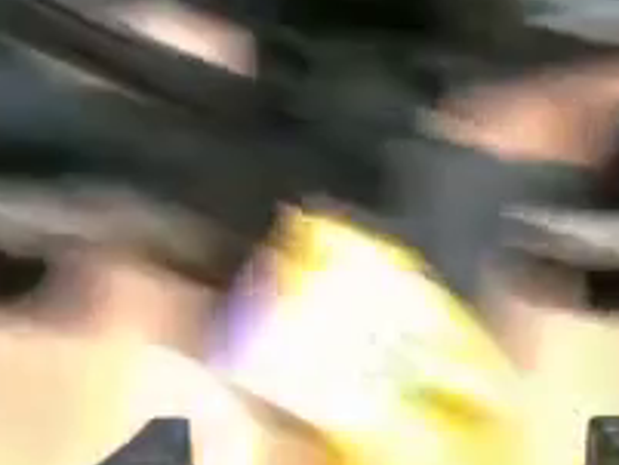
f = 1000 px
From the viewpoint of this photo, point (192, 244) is 20 centimeters away.
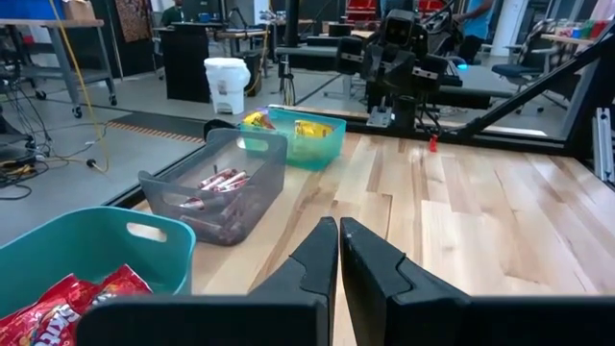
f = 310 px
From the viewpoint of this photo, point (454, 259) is 37 centimeters away.
